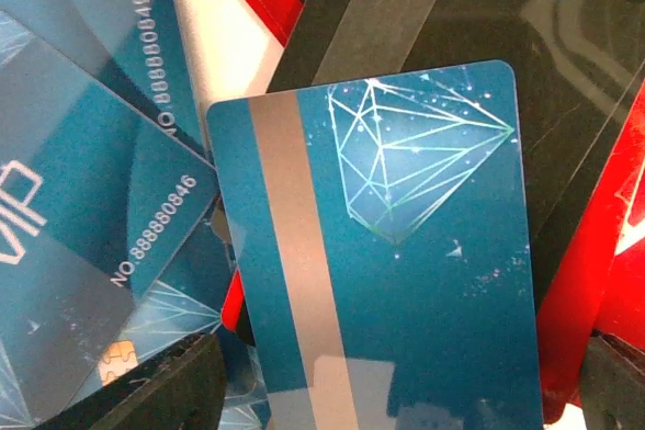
Euclidean distance to the blue card near <409, 245> from fingertips - 1 inch
